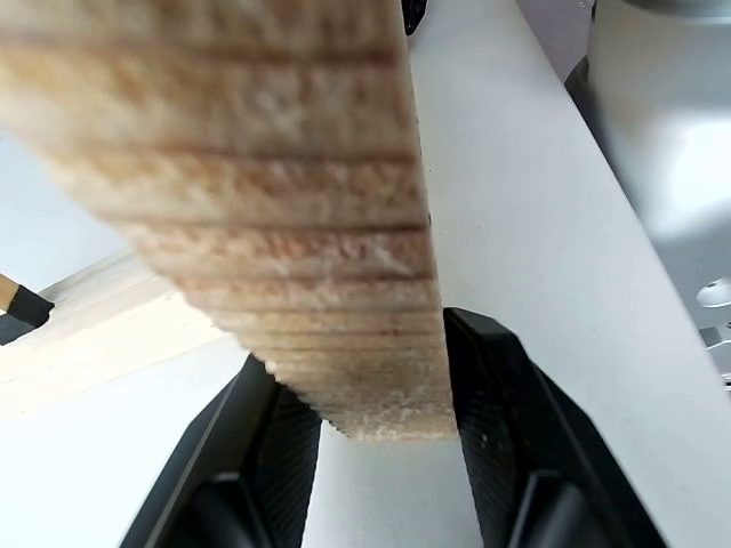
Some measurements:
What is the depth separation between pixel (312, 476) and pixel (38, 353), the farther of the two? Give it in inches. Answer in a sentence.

With pixel (312, 476) set to zero depth, pixel (38, 353) sits at 2.3 inches.

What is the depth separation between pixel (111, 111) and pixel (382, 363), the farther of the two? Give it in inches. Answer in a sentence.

With pixel (111, 111) set to zero depth, pixel (382, 363) sits at 1.0 inches.

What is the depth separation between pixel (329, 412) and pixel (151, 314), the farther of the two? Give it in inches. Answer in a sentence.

With pixel (329, 412) set to zero depth, pixel (151, 314) sits at 1.9 inches.

